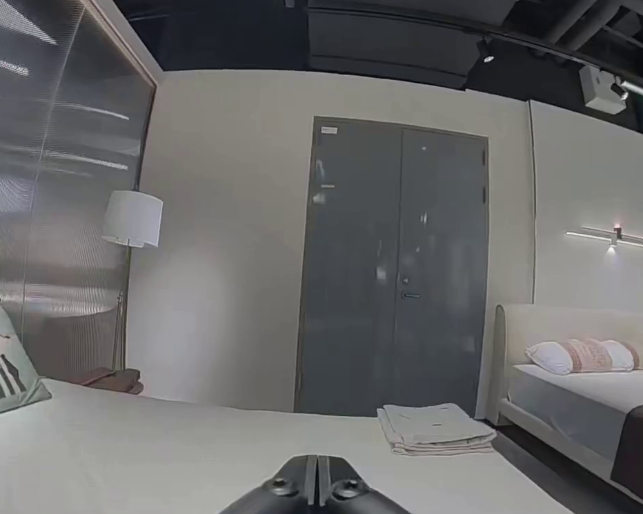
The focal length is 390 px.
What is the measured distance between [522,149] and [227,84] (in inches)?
101.00

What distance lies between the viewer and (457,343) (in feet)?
9.400

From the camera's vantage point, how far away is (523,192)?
3.000 m

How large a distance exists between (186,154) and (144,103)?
1.957 ft

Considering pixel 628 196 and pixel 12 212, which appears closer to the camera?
pixel 12 212

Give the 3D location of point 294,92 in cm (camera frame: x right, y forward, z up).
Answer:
(-21.9, 305.2, 135.8)

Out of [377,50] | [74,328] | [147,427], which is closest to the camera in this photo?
[147,427]

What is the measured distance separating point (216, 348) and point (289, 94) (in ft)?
6.867

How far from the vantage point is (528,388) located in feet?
7.520

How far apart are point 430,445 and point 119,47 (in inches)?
119.21

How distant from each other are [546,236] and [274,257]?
2.246m

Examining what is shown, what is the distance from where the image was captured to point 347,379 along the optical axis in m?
2.822

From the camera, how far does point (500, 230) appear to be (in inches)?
116.60

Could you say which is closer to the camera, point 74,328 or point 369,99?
point 74,328

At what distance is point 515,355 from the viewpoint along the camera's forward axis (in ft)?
8.527

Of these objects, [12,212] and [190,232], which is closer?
[12,212]

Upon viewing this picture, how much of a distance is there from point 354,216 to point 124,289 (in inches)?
73.24

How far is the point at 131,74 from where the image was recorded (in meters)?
2.610

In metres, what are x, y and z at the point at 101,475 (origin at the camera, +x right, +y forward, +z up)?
(-0.465, 0.649, -0.445)

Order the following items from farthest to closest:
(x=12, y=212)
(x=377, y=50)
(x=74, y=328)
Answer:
(x=377, y=50) > (x=74, y=328) > (x=12, y=212)

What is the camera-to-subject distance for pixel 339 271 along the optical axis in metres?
2.904

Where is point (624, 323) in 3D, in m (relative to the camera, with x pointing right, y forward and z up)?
(2.577, 2.652, -0.509)

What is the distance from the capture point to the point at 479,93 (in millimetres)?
3094
